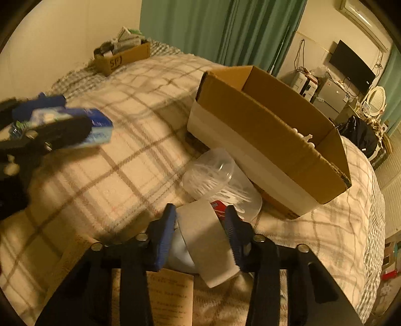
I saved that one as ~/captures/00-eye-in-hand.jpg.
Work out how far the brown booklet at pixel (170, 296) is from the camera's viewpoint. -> approx. 85 millimeters
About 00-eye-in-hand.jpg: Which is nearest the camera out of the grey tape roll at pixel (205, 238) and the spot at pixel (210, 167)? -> the grey tape roll at pixel (205, 238)
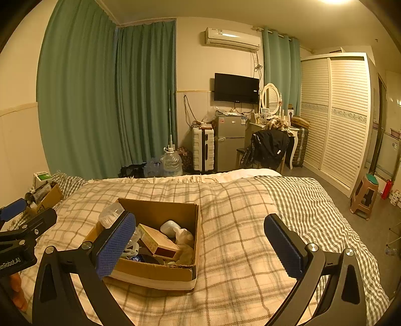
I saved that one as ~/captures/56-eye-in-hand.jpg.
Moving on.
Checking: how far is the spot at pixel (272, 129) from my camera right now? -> approx. 1411 millimeters
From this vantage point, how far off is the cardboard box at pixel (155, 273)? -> approx. 205 millimeters
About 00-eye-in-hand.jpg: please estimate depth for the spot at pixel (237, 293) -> approx. 103 millimeters
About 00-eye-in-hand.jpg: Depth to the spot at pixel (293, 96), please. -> approx. 241 millimeters
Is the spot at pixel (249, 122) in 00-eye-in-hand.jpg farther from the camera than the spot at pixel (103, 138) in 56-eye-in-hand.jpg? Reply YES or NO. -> NO
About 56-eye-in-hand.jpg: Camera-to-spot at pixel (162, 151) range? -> approx. 2437 millimeters
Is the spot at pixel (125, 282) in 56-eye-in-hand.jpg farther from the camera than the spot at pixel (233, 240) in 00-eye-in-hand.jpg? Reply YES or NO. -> YES
